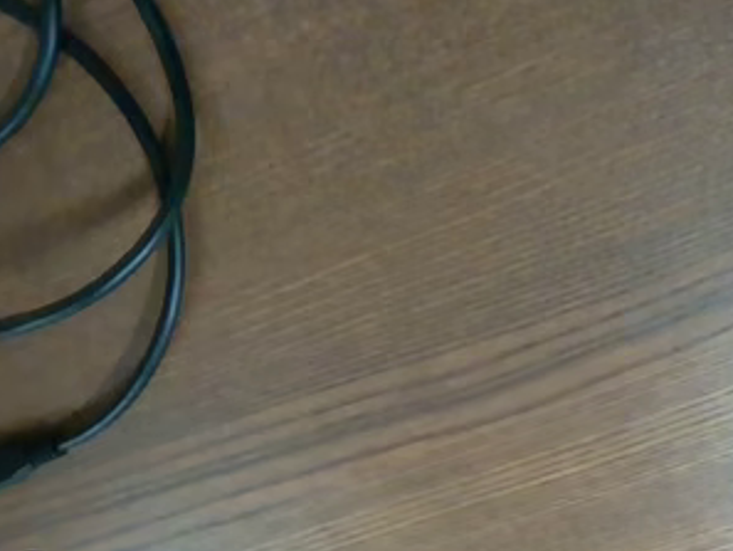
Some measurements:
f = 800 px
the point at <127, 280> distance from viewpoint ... 0.28 metres.
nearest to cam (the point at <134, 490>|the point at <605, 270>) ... The point at <605, 270>.
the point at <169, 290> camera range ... 0.28 metres.
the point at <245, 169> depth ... 0.27 metres.
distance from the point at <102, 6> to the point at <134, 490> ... 0.17 metres.
